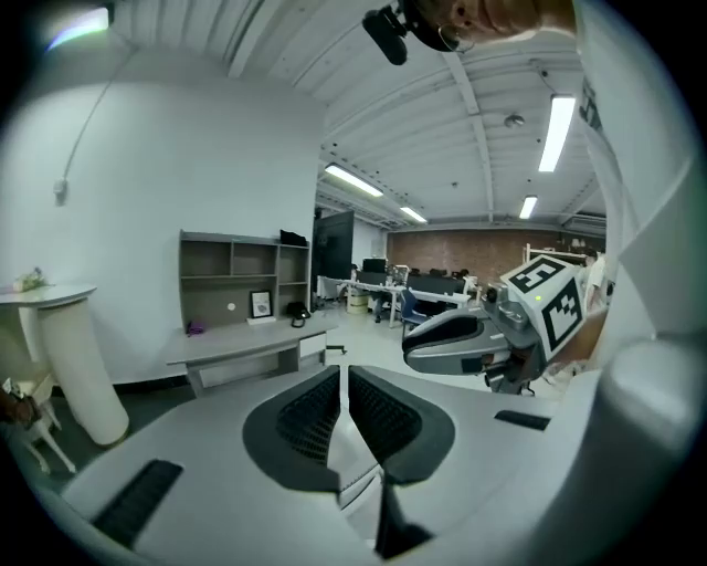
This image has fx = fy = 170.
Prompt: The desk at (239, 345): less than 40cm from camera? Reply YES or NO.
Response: NO

